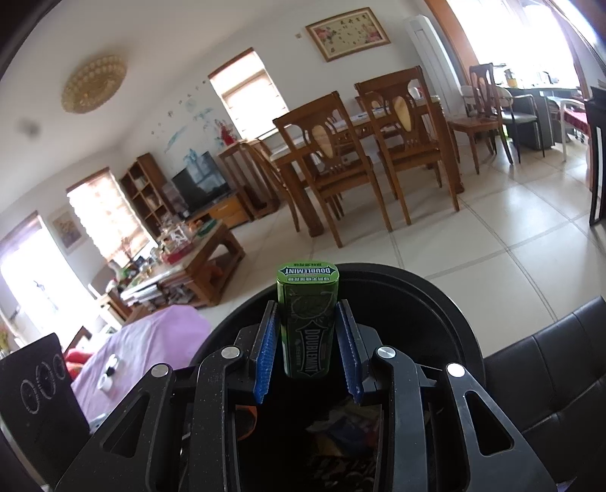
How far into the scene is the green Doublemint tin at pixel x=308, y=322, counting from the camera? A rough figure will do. 12cm
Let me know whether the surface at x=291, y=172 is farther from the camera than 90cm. yes
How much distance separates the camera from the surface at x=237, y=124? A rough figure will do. 313cm
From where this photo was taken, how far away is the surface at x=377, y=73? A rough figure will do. 239cm
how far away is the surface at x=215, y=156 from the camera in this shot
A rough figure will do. 334cm
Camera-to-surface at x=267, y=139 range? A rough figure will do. 321cm
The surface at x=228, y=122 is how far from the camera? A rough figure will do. 306cm
